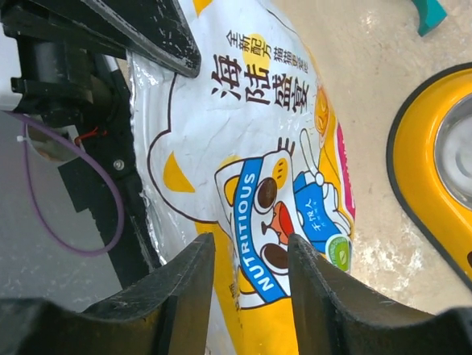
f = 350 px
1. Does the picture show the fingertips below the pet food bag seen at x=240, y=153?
yes
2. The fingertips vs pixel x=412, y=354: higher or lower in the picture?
higher
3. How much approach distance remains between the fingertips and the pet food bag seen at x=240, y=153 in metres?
0.075
